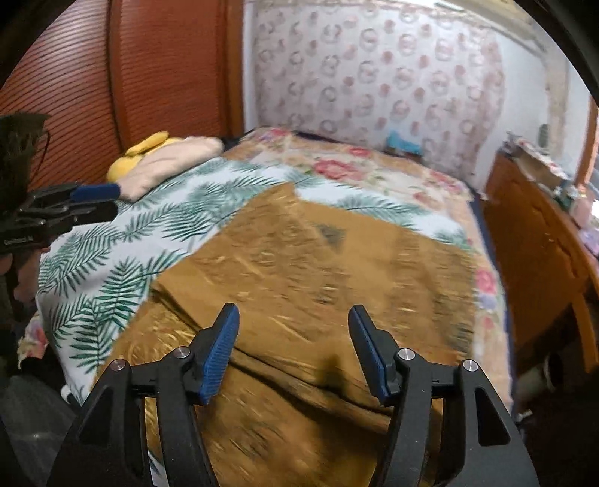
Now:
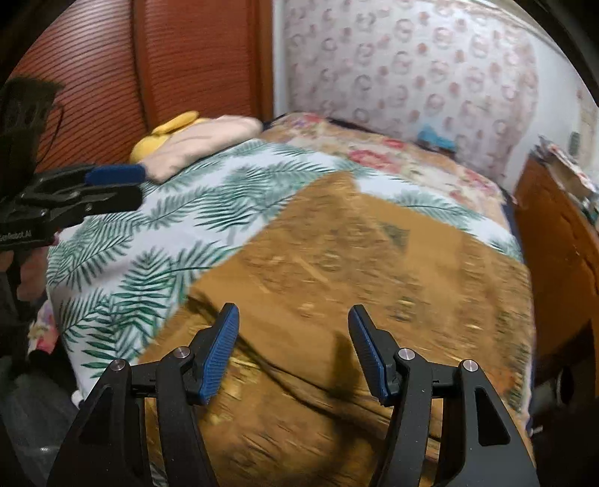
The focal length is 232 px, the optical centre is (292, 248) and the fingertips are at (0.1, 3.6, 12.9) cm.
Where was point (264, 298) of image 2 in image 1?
[209, 288]
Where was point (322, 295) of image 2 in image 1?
[256, 284]
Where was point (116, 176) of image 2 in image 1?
[96, 193]
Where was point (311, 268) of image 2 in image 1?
[249, 264]
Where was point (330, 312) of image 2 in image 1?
[261, 298]
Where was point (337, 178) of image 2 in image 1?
[279, 189]
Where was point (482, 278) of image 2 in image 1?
[417, 266]
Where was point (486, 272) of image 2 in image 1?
[422, 260]
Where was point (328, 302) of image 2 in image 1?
[261, 290]
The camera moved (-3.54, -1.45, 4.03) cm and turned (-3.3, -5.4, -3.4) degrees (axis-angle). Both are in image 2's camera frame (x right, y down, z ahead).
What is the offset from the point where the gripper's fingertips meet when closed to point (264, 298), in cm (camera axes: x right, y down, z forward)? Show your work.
In image 1: (209, 288)
Lens distortion: too large to triangulate
Depth by eye ≈ 15.2 cm
Right of the camera = (x − centre x) × depth / focal length = (264 − 292) × 15.2 / 232 = -1.8 cm
Down from the camera = (y − centre y) × depth / focal length = (298 − 248) × 15.2 / 232 = 3.3 cm
Offset = (right, down, depth) − fingertips = (-1.8, 3.3, 15.2) − (0.1, 3.6, 12.9) = (-1.9, -0.3, 2.3) cm
Between the fingers? no
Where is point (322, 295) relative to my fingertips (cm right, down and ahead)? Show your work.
In image 1: (256, 284)
Lens distortion: small
With the camera's turn undone = (256, 284) rotated by (3.3, 5.4, 3.4) degrees = (277, 269)
Shift in x = 277 − 322 = -45 px
Pixels from centre = 277 − 292 = -15 px
Depth = (focal length × move right − pixels from centre × move ahead) / shift = (232 × (-3.54) − (-15) × 4.03) / (-45) = (-821.28 − (-60.45)) / (-45) = -760.83 / (-45) = 16.9 cm
Right of the camera = (x − centre x) × depth / focal length = (322 − 292) × 16.9 / 232 = 2.2 cm
Down from the camera = (y − centre y) × depth / focal length = (295 − 248) × 16.9 / 232 = 3.4 cm
Offset = (right, down, depth) − fingertips = (2.2, 3.4, 16.9) − (0.1, 3.6, 12.9) = (2.1, -0.2, 4.0) cm
Between the fingers? no
